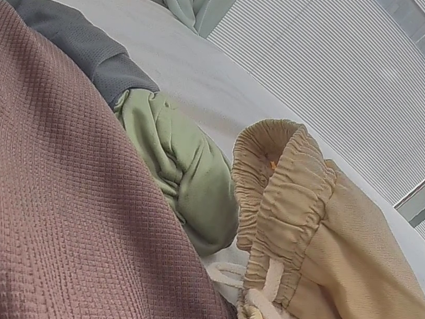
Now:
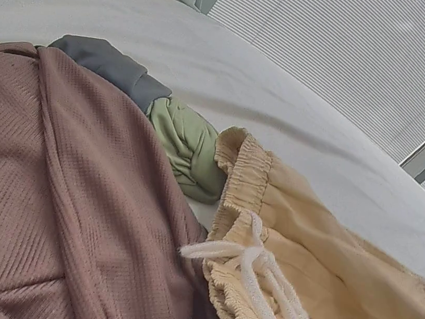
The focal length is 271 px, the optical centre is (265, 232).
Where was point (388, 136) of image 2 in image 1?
[379, 178]
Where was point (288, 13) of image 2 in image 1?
[287, 46]
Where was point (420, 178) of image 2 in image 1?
[413, 222]
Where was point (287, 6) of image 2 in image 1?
[287, 38]
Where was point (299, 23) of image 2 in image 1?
[298, 57]
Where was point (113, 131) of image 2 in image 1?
[49, 119]
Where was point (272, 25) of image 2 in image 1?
[271, 57]
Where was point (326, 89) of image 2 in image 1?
[321, 127]
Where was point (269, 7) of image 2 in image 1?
[269, 38]
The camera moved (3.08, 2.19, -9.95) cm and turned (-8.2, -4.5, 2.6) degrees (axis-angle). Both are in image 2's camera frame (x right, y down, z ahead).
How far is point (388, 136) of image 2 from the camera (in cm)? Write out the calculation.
Same point in image 1: (379, 178)
Lens distortion: too large to triangulate
Estimated depth ~ 133.0 cm
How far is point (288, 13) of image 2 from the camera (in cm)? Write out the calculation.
Same point in image 1: (287, 46)
Lens distortion: too large to triangulate
Estimated depth ~ 95.3 cm
